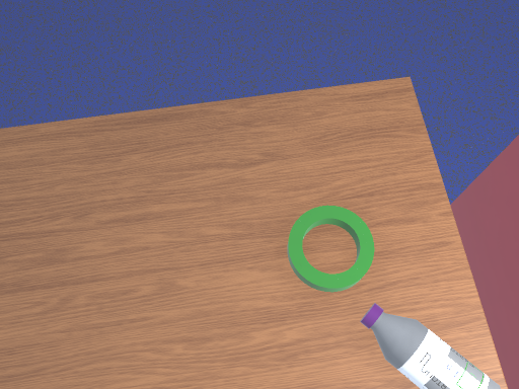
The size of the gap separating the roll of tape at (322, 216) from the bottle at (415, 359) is 3 cm.
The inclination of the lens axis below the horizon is 68°.
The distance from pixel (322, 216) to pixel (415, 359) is 21 cm.
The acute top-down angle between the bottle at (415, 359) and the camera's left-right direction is 41°.
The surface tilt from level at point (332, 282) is 1°.
